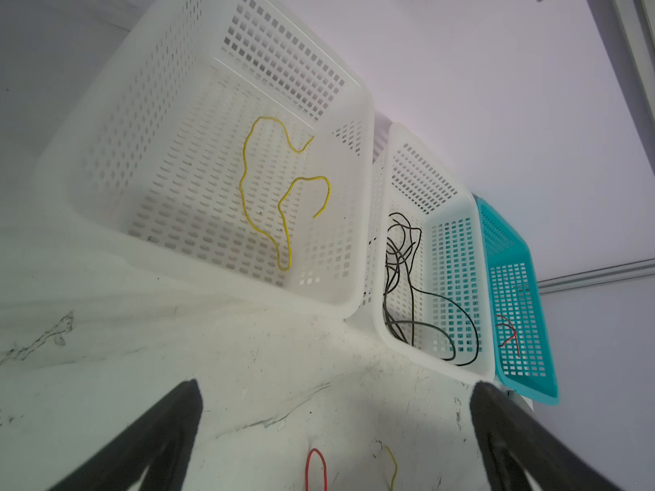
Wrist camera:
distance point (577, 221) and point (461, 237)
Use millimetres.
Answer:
304
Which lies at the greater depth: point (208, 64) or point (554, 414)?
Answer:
point (554, 414)
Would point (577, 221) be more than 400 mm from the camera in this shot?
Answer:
yes
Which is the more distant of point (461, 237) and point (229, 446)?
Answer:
point (461, 237)
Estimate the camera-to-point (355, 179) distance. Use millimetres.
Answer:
362
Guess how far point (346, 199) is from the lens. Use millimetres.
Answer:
358
